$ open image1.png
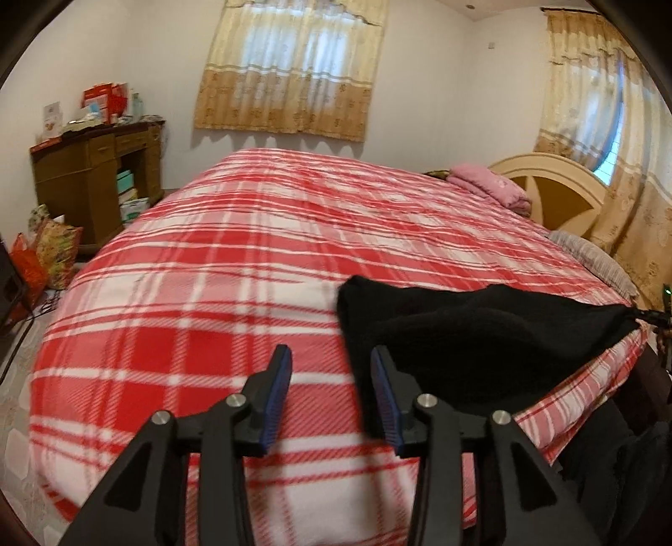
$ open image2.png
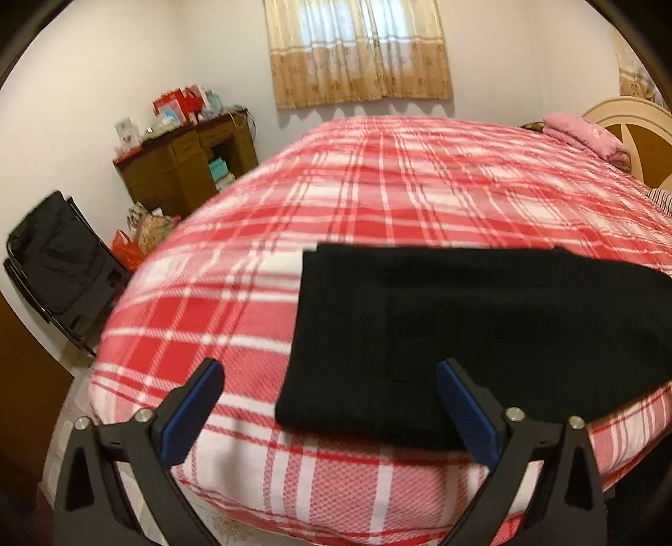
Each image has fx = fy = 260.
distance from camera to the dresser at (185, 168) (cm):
130.4
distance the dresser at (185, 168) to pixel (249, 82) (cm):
119.4
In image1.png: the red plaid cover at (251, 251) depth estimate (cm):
24.9
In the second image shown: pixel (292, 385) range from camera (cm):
12.0
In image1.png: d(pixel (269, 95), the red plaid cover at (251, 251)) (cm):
213.3
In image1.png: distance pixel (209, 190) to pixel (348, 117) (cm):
202.1
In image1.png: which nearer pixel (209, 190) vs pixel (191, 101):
pixel (209, 190)
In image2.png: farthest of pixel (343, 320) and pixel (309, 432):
pixel (343, 320)
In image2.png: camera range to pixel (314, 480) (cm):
9.9
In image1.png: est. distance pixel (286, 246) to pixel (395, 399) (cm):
22.3
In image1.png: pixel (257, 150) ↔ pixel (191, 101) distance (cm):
128.9
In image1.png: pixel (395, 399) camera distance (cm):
8.0
